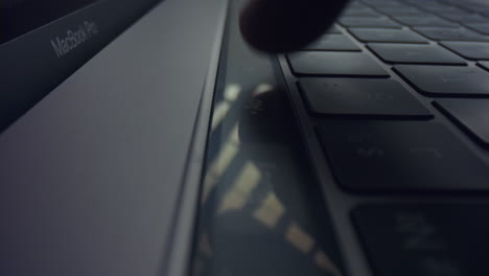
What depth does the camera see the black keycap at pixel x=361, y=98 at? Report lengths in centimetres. Close to 4.4 centimetres.
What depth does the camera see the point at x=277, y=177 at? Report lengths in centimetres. Close to 3.2 centimetres.
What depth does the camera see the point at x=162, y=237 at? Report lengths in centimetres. Close to 2.5 centimetres.
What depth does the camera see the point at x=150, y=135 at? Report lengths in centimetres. Close to 3.4 centimetres.
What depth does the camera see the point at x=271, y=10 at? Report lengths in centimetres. Close to 4.5 centimetres.
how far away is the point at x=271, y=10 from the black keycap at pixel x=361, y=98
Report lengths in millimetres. About 16 millimetres.
